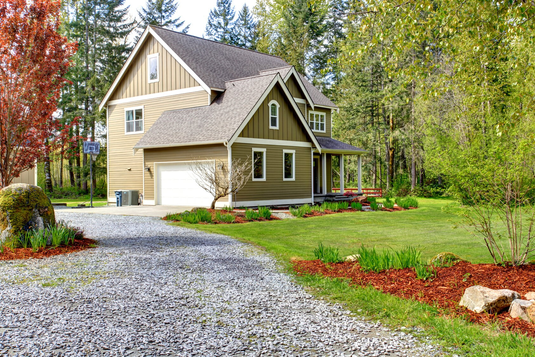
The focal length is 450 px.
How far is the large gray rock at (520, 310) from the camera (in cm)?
459.4
